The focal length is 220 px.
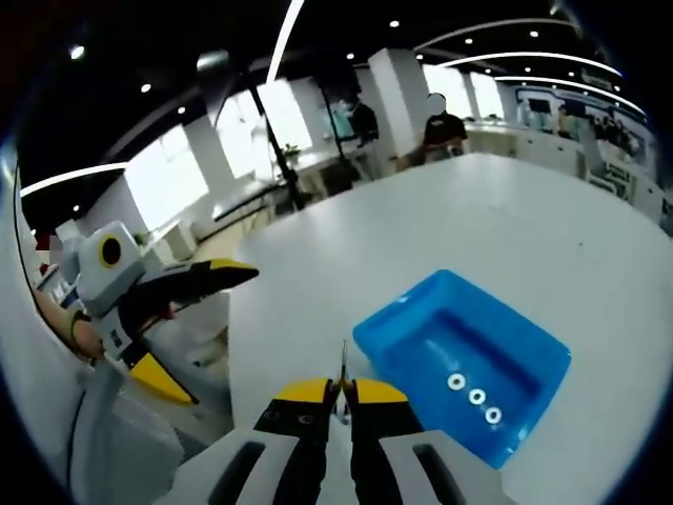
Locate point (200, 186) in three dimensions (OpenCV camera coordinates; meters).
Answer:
(-2.580, -1.556, 3.357)

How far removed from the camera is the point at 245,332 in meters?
0.313

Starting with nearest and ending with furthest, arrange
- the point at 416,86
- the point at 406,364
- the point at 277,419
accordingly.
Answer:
the point at 277,419 < the point at 406,364 < the point at 416,86

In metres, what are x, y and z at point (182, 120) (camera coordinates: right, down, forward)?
(-2.851, -2.731, 2.596)

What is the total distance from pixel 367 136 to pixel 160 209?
3916mm

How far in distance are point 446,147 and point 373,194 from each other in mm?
1827

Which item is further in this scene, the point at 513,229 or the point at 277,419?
the point at 513,229

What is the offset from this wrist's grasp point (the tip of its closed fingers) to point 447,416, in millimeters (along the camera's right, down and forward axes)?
(89, 64, 19)

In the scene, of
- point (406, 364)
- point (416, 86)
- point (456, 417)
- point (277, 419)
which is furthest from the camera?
point (416, 86)

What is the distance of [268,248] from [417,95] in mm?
4065

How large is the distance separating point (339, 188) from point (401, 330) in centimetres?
252.2

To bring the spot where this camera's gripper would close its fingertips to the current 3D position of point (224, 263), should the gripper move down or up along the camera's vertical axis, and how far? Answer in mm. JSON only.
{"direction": "up", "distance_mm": 68}

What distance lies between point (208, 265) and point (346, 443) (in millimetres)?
208

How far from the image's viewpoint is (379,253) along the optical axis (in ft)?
1.253

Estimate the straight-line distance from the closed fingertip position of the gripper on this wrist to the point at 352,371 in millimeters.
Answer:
102

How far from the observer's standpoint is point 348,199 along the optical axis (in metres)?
0.671

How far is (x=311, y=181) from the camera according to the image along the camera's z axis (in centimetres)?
277.8

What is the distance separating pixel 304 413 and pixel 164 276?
19.2 centimetres

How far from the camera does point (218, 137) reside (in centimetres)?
306.2

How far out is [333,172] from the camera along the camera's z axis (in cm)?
242.7

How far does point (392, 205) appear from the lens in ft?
1.754

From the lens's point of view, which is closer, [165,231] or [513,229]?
[513,229]

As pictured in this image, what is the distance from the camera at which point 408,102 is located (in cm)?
284.3

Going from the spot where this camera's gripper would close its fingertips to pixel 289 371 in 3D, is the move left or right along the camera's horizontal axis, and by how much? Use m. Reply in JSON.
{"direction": "left", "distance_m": 0.062}

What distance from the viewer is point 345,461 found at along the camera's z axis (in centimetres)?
14.0

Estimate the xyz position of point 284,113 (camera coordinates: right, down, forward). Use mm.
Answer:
(-1000, -2885, 3259)

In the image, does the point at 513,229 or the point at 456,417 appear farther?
the point at 513,229
